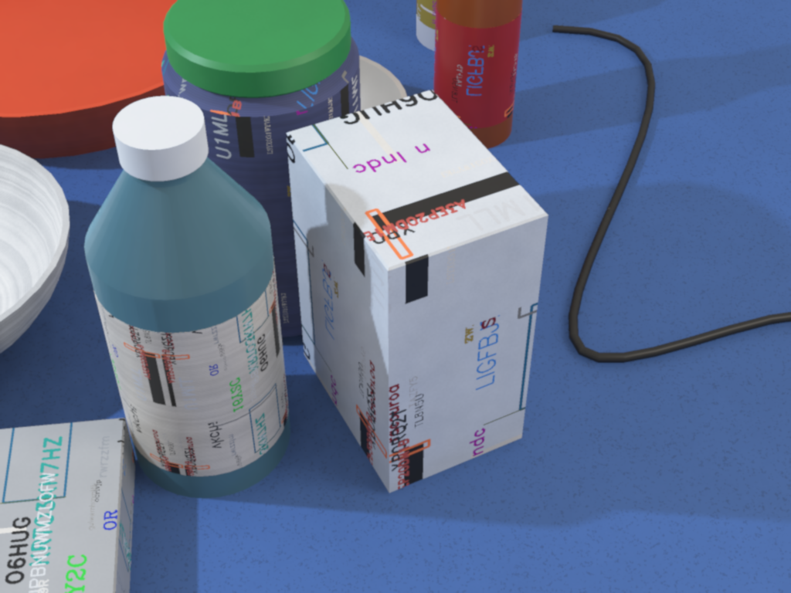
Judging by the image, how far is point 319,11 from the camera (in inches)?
18.43

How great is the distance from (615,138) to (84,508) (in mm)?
362

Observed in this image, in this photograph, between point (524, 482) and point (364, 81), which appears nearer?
point (524, 482)

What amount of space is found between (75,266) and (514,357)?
241 mm

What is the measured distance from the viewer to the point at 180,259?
1.306 ft

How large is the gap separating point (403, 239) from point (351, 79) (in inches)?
3.80

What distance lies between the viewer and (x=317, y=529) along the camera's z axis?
0.47 meters

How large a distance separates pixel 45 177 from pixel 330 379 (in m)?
0.17

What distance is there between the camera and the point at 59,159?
64.2 cm

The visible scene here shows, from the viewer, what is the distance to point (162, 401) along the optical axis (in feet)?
1.44

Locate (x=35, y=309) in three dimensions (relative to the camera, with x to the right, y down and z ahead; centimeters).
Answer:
(-15.4, 0.5, 50.3)

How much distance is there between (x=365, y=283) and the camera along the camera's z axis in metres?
0.42

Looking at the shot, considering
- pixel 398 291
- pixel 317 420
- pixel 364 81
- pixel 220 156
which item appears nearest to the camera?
pixel 398 291

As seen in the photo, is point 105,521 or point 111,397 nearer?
point 105,521

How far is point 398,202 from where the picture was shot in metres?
0.42

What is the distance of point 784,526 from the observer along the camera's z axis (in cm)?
47.1

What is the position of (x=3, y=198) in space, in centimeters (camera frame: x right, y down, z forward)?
(-19.2, -4.8, 57.4)

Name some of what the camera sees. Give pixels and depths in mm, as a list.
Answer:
- bottle (189, 307): 404 mm
